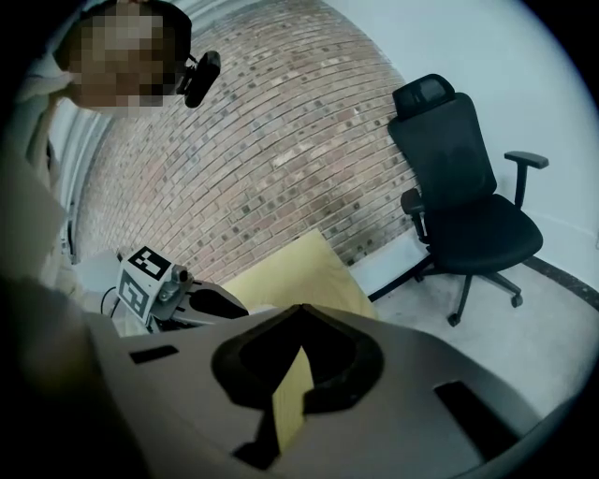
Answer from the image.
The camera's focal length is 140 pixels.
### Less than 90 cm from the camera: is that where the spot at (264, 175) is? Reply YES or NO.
YES.

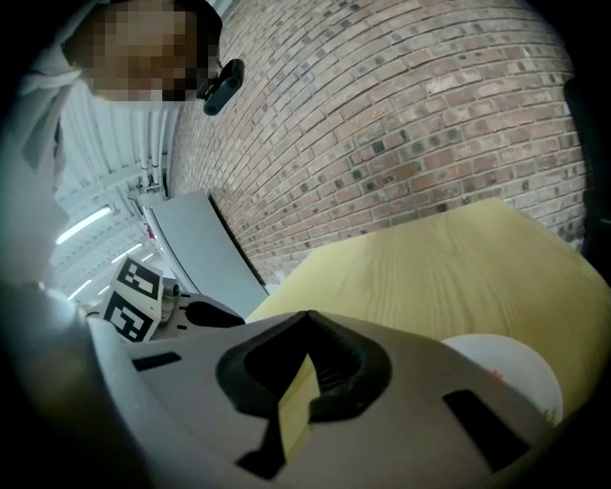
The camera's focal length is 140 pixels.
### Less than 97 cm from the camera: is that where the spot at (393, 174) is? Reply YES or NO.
YES.

